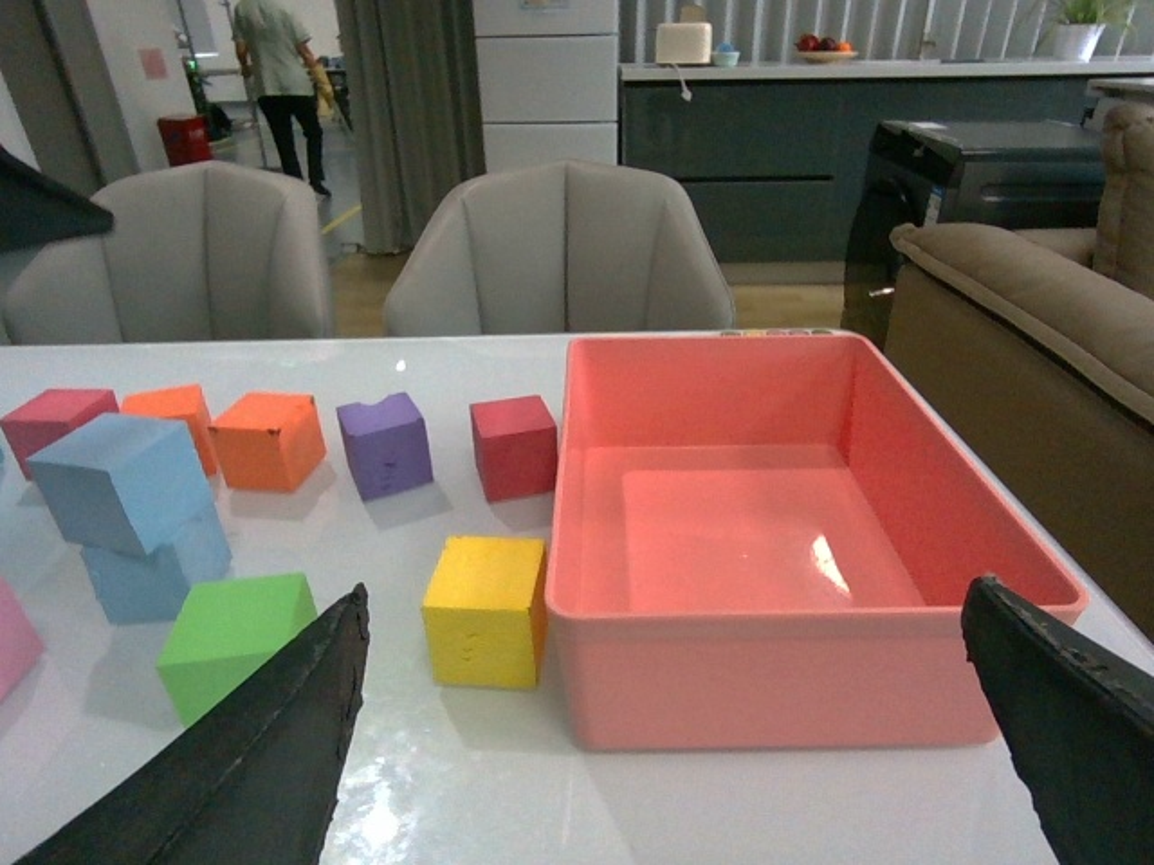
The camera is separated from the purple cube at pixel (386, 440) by 56.1 cm.
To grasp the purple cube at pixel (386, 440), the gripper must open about 6.2 cm.
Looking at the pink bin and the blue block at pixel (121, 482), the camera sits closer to the blue block.
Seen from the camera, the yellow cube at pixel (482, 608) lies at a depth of 38.0 cm.
